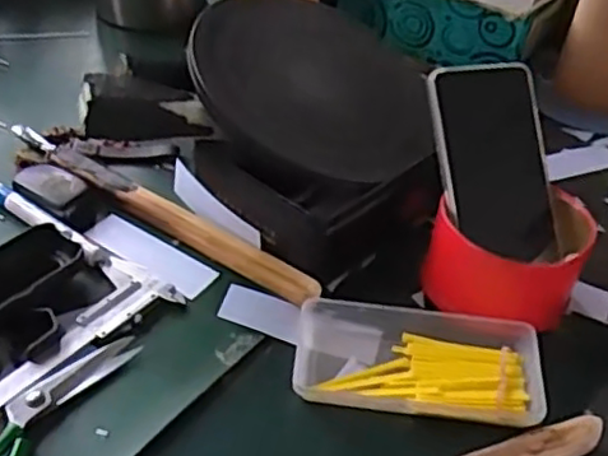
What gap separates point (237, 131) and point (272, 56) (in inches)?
3.53

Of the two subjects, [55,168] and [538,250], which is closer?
[538,250]

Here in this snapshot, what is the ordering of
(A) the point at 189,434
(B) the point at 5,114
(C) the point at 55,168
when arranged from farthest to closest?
(B) the point at 5,114 → (C) the point at 55,168 → (A) the point at 189,434

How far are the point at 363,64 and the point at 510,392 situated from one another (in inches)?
11.72

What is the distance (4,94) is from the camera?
94.7cm

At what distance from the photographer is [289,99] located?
0.60m

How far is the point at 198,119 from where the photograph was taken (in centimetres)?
55.4

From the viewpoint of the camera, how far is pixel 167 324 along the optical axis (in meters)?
0.53

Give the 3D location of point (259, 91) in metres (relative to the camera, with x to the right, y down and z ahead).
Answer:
(-0.035, -0.100, 0.587)

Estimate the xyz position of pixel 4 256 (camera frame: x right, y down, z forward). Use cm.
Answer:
(-22.0, 2.1, 55.4)

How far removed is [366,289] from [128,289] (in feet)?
0.62

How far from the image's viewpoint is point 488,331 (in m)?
0.53

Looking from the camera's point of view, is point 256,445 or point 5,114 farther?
point 5,114

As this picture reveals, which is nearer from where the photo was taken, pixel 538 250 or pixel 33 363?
pixel 33 363

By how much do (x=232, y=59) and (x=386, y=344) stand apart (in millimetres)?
240

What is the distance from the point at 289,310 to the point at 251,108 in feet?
0.48

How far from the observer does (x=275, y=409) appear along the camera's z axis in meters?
0.49

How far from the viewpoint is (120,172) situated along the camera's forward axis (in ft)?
2.11

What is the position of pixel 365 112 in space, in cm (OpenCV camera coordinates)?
(4.6, -8.8, 62.0)

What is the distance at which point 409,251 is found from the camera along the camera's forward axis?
631mm

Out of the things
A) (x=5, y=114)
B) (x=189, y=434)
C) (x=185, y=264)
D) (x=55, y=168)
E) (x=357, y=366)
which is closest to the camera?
(x=189, y=434)

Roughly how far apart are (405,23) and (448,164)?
30.6 centimetres

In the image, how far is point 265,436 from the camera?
0.48m
